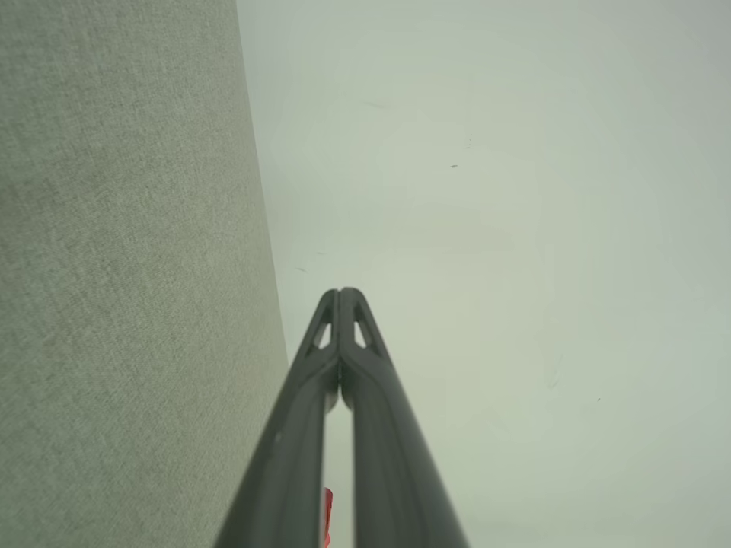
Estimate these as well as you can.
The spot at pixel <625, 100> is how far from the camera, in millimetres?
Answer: The z-distance from the camera to the spot at pixel <625, 100> is 480 mm.
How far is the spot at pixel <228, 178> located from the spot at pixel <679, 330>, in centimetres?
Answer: Going straight from the spot at pixel <228, 178> to the spot at pixel <679, 330> covers 69.6 cm.
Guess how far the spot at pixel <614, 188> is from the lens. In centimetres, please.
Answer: The spot at pixel <614, 188> appears at a camera distance of 52.1 cm.
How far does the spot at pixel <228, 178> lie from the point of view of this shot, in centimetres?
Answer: The distance from the camera to the spot at pixel <228, 178> is 33.0 cm.
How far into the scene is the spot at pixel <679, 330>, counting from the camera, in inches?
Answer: Measured from the camera, the spot at pixel <679, 330> is 23.5 in away.
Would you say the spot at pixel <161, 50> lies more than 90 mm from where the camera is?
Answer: Yes
